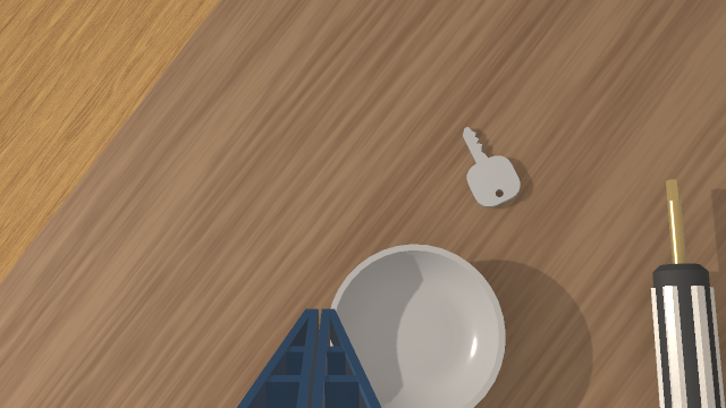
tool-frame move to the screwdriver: right by 14.6 centimetres, down by 7.9 centimetres, forward by 10.6 centimetres
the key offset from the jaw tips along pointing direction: 18.1 centimetres
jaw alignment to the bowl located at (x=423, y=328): right by 3.9 centimetres, down by 10.7 centimetres
